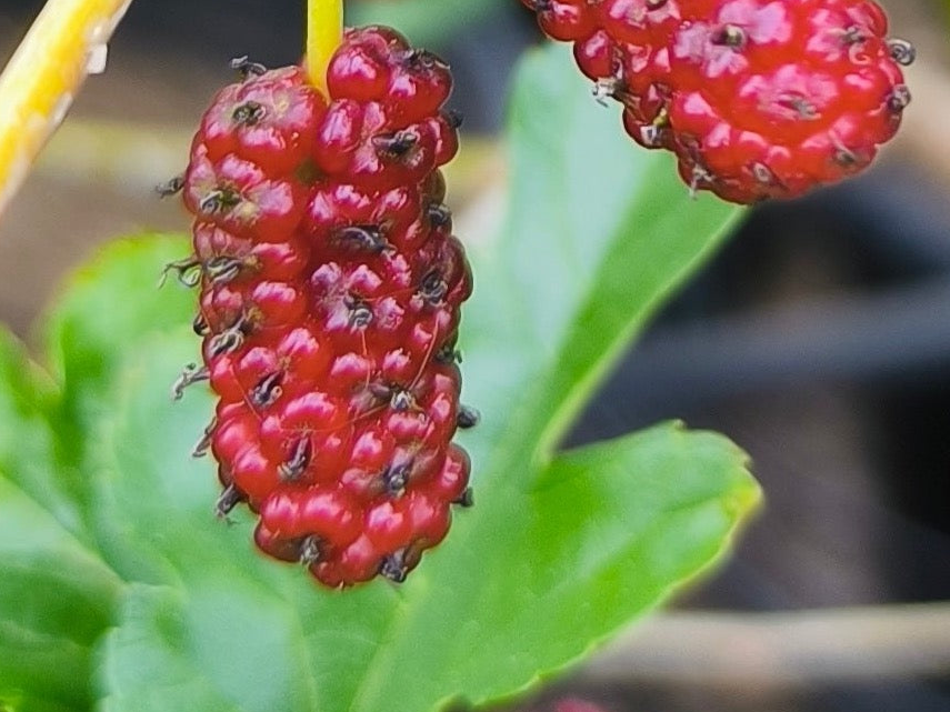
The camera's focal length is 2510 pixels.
Tell me the width of the unripe mulberry at (x=335, y=307) in the real world. I need it in centimetres. Round it. Leave out the unit.
1
Please tell me the depth of the green leaf at (x=257, y=638) as seen from the camera. I need it in centimetres. Round it. Leave out the unit.
12
how big is the unripe mulberry at (x=335, y=307) lengthwise
I need it in centimetres. Round it. Leave out the unit.
2
Estimate depth: the unripe mulberry at (x=335, y=307). I need it in centimetres. Round it. Leave out the unit.
10
